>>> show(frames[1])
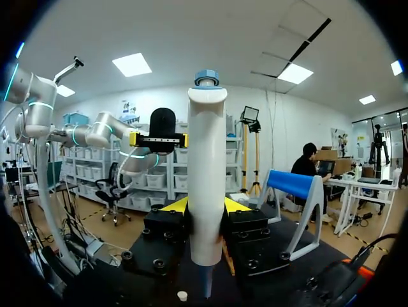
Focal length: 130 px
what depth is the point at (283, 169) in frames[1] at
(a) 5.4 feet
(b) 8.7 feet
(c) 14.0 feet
b

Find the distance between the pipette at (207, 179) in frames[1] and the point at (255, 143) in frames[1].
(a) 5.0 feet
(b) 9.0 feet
b

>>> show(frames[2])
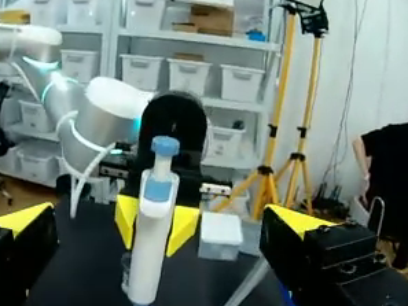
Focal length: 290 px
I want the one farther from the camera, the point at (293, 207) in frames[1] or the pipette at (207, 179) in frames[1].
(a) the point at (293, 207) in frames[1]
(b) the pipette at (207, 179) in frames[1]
a

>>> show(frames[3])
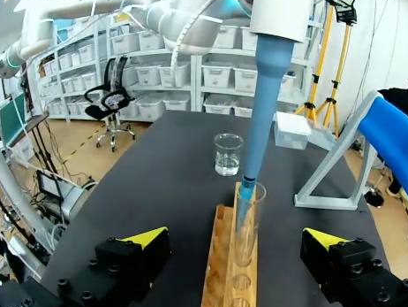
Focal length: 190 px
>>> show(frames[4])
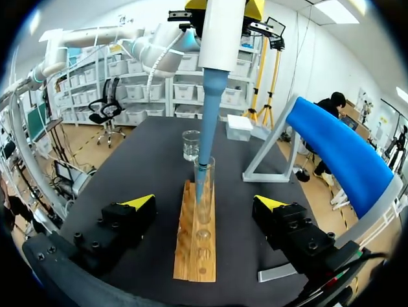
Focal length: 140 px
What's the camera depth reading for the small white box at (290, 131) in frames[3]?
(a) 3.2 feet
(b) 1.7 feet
b

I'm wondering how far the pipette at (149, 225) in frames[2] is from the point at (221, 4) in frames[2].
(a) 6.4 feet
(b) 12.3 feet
a

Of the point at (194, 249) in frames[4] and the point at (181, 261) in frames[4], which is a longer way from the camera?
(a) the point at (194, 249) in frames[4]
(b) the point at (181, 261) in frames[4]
b

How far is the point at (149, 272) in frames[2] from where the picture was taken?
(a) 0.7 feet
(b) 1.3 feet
a

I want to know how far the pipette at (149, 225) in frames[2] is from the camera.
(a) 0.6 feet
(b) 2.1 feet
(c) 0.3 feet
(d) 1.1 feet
a

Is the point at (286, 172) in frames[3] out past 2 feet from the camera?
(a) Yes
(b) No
b

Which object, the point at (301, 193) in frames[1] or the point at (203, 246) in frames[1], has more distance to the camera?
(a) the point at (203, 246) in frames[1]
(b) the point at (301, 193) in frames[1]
b

